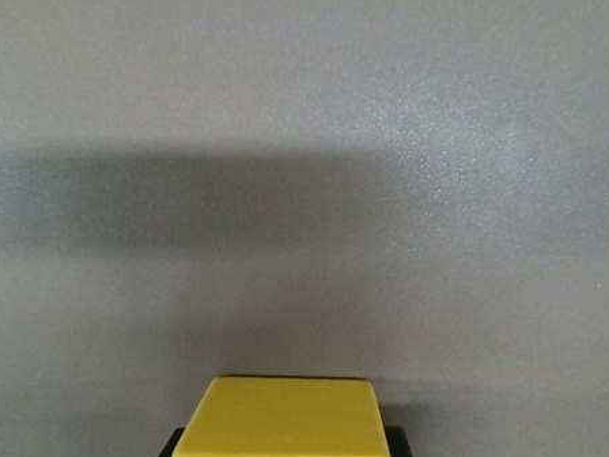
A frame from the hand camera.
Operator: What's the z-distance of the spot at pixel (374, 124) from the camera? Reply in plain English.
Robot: It's about 6.0 in away.
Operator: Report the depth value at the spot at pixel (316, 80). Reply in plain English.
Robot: 6.0 in.
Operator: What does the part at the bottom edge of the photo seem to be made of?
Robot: It looks like it is made of smooth plastic or painted metal.
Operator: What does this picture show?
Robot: It shows a plain grey surface with soft shadows and a patch of shine, with a yellow and black piece, probably part of the gripper, at the bottom edge.
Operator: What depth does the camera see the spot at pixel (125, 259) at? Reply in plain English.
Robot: It's roughly 6.3 in from the lens.
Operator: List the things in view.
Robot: grey surface, yellow and black piece
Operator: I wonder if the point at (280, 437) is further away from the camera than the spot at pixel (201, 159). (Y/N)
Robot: N
